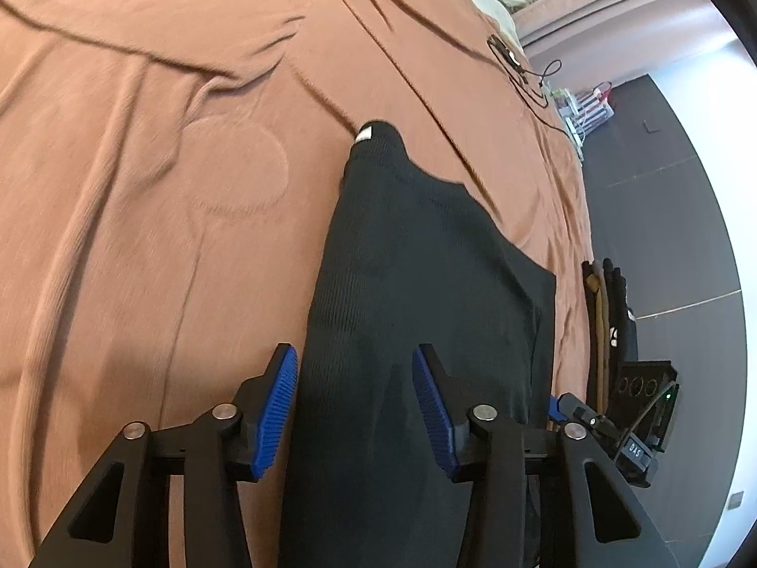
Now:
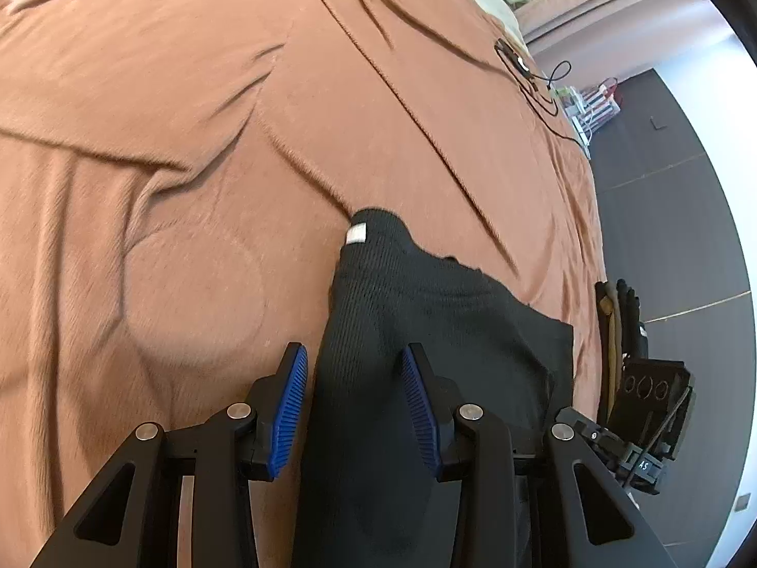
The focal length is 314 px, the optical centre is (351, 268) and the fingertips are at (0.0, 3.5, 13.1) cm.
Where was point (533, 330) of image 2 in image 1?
[517, 263]
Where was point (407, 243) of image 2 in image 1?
[403, 150]
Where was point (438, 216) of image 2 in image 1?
[429, 155]
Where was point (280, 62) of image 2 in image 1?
[302, 28]
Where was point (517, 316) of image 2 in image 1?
[502, 243]
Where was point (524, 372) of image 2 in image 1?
[509, 299]
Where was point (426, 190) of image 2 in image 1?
[419, 132]
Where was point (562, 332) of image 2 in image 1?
[547, 278]
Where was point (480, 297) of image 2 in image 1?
[464, 204]
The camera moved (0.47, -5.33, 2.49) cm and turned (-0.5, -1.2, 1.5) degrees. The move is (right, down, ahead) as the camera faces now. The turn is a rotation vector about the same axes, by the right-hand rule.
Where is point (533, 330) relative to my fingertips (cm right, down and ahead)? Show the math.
Same point in image 1: (517, 263)
Lens distortion: too large to triangulate
Depth ~ 18.7 cm
Right of the camera ~ 12.4 cm
Down from the camera ~ 4.2 cm
From the fingertips = (right, down, depth) - fingertips = (12.4, 4.2, 18.7) - (0.0, 3.5, 13.1) = (12.4, 0.7, 5.6) cm
Is that point where the fingertips would close? no
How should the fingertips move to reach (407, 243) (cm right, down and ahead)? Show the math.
Same point in image 1: (403, 150)
Lens distortion: small
With the camera's turn undone = (403, 150) rotated by (0.5, 1.2, -1.5) degrees = (407, 145)
Disparity in y = 145 - 243 = -98 px
Pixels from centre = 145 - 268 = -123 px
Depth = (focal length * move down - pixels from centre * move ahead) / disparity = (314 * (-5.33) - (-123) * 2.49) / (-98) = (-1673.62 - (-306.27)) / (-98) = -1367.35 / (-98) = 14.0 cm
Right of the camera = (x - centre x) * depth / focal length = (407 - 351) * 14.0 / 314 = 2.5 cm
Down from the camera = (y - centre y) * depth / focal length = (243 - 268) * 14.0 / 314 = -1.1 cm
From the fingertips = (right, down, depth) - fingertips = (2.5, -1.1, 14.0) - (0.0, 3.5, 13.1) = (2.5, -4.6, 0.9) cm
Is that point where the fingertips would close? no
